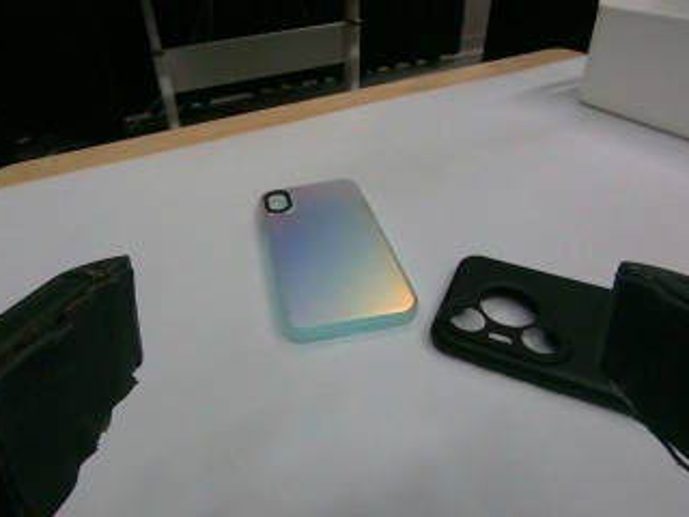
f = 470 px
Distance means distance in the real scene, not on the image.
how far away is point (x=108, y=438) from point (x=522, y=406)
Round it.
7 inches.
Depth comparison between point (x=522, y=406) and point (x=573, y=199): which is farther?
Point (x=573, y=199).
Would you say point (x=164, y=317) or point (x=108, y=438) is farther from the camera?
Point (x=164, y=317).
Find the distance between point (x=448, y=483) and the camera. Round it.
7 inches.
